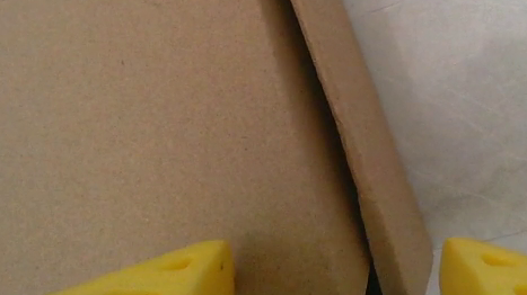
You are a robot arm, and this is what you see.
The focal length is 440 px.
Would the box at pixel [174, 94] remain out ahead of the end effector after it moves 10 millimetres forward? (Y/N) Y
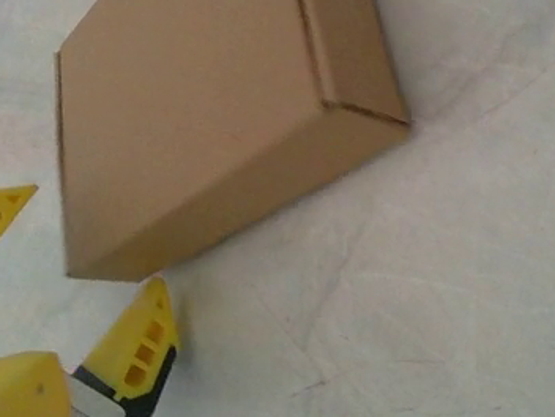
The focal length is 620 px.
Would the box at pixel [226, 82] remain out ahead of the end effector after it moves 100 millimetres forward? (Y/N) Y
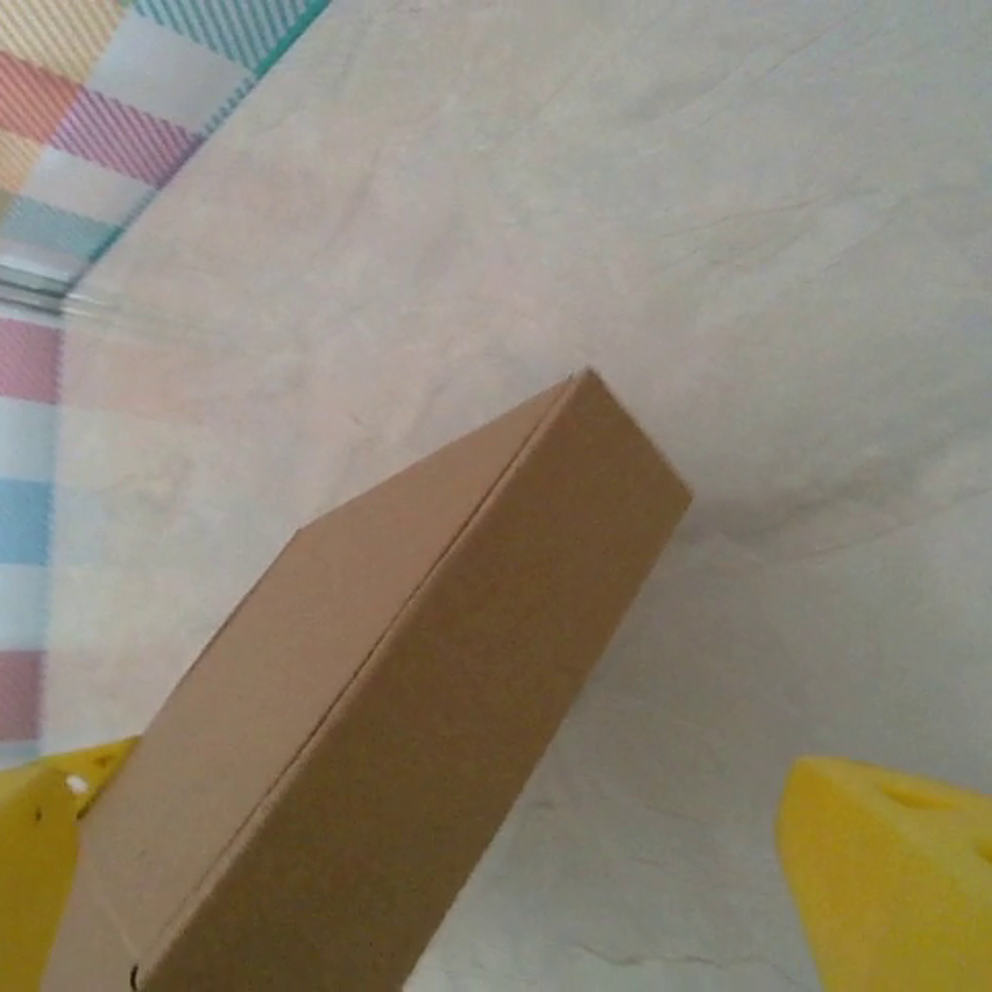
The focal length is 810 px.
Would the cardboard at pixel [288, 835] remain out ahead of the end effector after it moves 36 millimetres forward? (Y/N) N
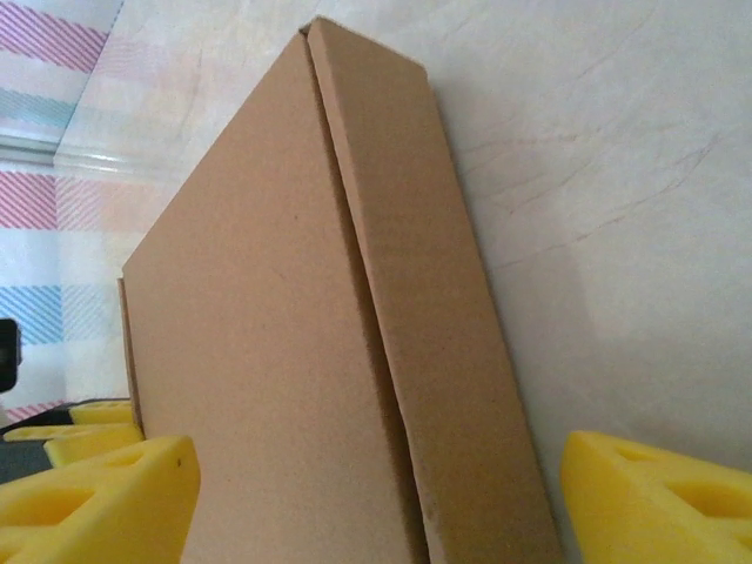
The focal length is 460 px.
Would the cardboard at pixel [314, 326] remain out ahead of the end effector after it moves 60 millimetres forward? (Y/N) N
